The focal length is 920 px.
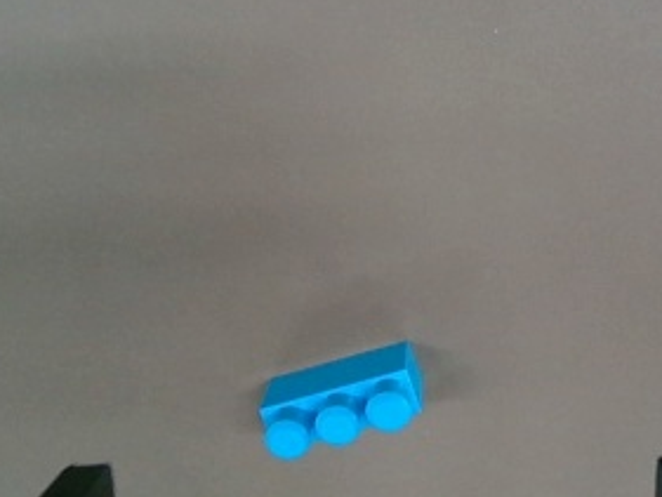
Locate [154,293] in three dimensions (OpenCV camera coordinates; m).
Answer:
(-0.109, 0.026, 0.600)

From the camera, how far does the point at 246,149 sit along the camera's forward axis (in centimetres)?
55.8

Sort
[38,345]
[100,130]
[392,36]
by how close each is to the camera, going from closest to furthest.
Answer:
1. [392,36]
2. [100,130]
3. [38,345]

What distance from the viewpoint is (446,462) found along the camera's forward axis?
62.9cm

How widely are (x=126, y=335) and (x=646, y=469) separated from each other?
1.167 feet

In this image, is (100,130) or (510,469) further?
(510,469)

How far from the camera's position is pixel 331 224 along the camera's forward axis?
572 millimetres

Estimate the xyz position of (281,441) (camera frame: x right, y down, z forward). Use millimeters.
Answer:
(-27, 113, 571)

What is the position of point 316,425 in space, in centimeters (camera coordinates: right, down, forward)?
(-0.6, 10.3, 56.6)

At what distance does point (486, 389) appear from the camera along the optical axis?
60.5cm

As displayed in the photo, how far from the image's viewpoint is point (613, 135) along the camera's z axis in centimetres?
53.1

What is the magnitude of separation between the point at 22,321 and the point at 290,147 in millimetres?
209

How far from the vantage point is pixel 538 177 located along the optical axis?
21.52 inches

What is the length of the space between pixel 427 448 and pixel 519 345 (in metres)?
0.097

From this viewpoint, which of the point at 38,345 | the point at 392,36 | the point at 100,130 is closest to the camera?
the point at 392,36

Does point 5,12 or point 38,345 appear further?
point 38,345

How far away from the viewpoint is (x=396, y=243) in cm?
57.2

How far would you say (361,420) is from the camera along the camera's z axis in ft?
1.875

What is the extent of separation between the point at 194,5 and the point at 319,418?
25.3 cm

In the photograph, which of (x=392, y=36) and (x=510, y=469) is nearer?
(x=392, y=36)

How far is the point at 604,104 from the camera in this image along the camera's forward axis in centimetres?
52.5

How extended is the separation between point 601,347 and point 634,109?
15.9 centimetres

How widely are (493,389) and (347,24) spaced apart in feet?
0.839
